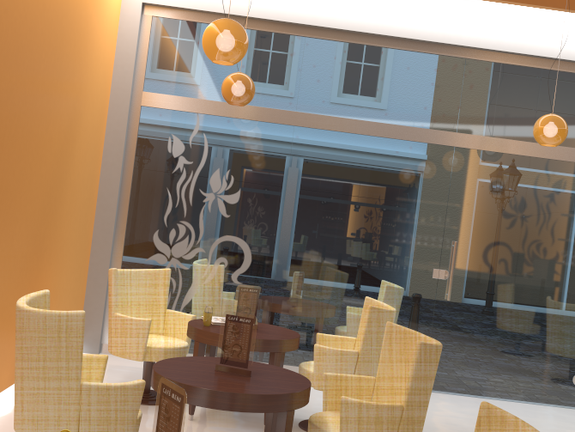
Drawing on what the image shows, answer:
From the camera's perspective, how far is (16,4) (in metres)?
4.77

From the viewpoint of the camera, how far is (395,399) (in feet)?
14.7

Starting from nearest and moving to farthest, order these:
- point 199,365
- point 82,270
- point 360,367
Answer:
point 199,365 < point 360,367 < point 82,270

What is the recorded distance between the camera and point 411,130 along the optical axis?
767 cm

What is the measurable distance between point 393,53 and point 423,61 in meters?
0.31

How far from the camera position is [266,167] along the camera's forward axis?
25.1 feet

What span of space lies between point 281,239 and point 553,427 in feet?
10.1

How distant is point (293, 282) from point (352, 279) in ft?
1.94

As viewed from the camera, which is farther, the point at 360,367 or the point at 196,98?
the point at 196,98

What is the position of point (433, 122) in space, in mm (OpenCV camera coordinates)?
(1480, -946, 7685)

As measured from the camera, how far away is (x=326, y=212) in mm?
7662

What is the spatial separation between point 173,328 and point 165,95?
8.18 ft

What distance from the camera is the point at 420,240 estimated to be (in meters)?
7.68

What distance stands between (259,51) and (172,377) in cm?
451

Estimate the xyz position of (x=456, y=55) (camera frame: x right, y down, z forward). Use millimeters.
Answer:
(1713, -1621, 7685)

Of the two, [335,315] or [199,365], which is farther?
[335,315]

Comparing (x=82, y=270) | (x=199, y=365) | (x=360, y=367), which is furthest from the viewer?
(x=82, y=270)

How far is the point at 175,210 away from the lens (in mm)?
7637

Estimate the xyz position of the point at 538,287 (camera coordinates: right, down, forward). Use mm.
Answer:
(2557, 725, 7702)

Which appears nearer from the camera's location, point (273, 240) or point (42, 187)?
point (42, 187)

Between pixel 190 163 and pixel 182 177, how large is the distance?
16cm

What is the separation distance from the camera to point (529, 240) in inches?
303

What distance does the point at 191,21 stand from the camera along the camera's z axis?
25.1 ft
